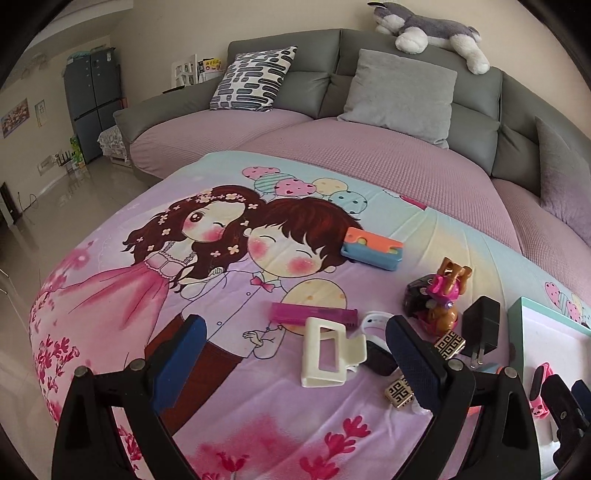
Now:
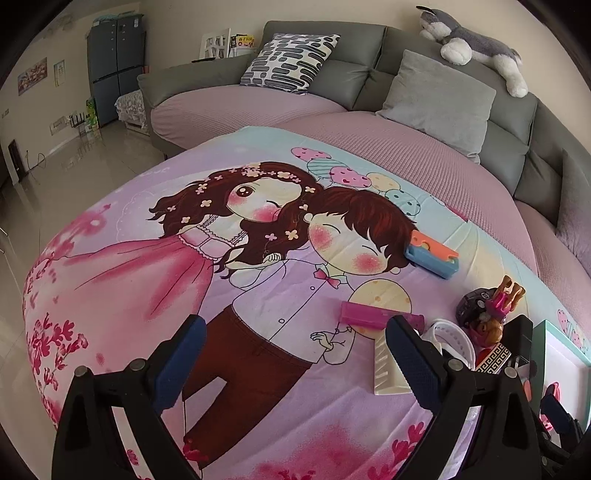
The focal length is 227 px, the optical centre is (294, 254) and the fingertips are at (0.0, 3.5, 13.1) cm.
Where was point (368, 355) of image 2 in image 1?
[296, 350]
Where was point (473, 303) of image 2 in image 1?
[415, 291]
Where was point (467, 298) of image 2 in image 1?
[410, 287]
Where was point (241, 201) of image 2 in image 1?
[193, 225]
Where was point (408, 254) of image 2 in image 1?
[343, 252]
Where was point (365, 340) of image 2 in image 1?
[295, 336]
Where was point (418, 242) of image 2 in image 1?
[353, 238]
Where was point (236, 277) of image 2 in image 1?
[186, 290]
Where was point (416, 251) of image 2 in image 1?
[351, 248]
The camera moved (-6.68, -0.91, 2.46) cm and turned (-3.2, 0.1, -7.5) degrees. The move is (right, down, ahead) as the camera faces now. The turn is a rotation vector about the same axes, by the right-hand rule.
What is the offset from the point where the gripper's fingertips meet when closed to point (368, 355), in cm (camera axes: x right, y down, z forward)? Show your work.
In image 1: (296, 350)
Lens distortion: too large to triangulate
Depth ≈ 16.1 cm
Right of the camera ≈ 5.9 cm
Down from the camera ≈ 8.1 cm
From the fingertips = (right, down, depth) - fingertips = (5.9, 8.1, 16.1) - (0.0, 3.5, 13.1) = (5.9, 4.6, 3.0) cm
Is that point where the fingertips would close? no
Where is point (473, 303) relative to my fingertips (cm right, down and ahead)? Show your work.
In image 1: (415, 291)
Lens distortion: too large to triangulate
Depth ≈ 16.6 cm
Right of the camera ≈ 17.4 cm
Down from the camera ≈ 4.8 cm
From the fingertips = (right, down, depth) - fingertips = (17.4, 4.8, 16.6) - (0.0, 3.5, 13.1) = (17.4, 1.3, 3.5) cm
Is that point where the fingertips would close? no
